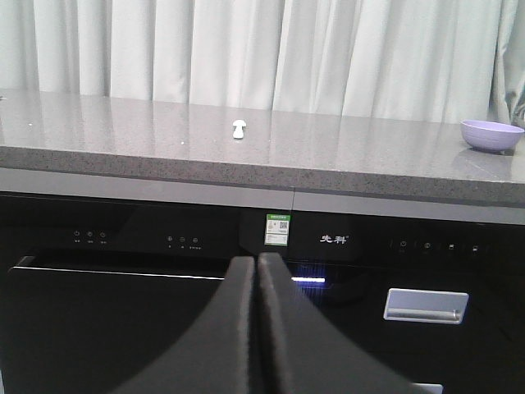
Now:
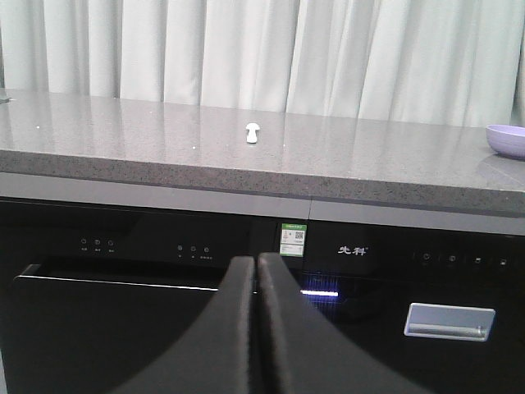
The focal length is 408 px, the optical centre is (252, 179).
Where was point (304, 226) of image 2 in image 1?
[288, 217]
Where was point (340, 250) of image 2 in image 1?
[322, 239]
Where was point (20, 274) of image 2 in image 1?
[14, 265]
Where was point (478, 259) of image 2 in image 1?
[451, 246]
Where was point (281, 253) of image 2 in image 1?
[267, 242]
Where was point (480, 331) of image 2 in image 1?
[455, 314]
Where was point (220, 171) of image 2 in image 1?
[207, 164]
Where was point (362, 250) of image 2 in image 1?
[342, 239]
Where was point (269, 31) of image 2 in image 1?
[255, 32]
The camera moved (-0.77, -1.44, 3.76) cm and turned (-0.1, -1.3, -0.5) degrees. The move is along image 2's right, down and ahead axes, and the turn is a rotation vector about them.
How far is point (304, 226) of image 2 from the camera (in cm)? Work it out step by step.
Match in image 1: (288, 217)
Lens distortion: small
Corrected for the turn = (288, 217) rotated by (0.1, 1.3, 0.5) degrees = (297, 217)
Parallax in y = 217 − 226 = -9 px, too small to triangulate
Depth ≈ 73.7 cm
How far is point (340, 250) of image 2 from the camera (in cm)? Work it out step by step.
Match in image 1: (322, 239)
Lens distortion: small
Corrected for the turn = (322, 239) rotated by (0.1, 1.3, 0.5) degrees = (331, 239)
Parallax in y = 239 − 250 = -11 px
Pixels from centre = 239 − 179 = 60 px
Depth = (focal length × move down − pixels from centre × move ahead) / parallax = (408 × (-1.44) − 60 × 3.76) / (-11) = (-587.52 − 225.6) / (-11) = -813.12 / (-11) = 73.9 cm
